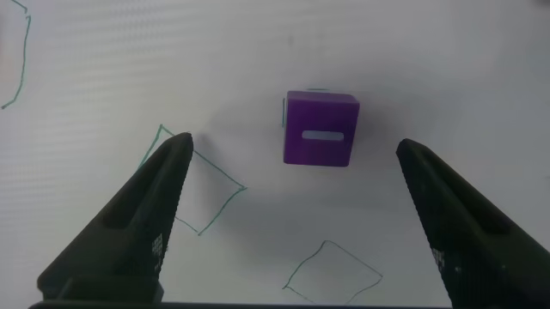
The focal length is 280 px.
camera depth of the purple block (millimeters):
115
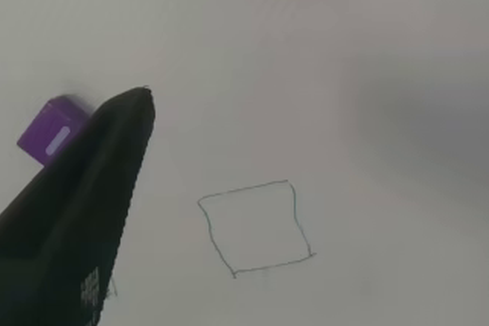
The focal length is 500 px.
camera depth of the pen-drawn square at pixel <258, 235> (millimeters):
267
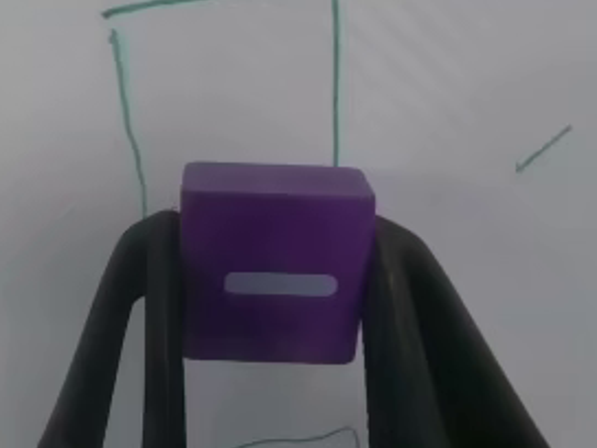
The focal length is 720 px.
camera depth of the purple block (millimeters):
109
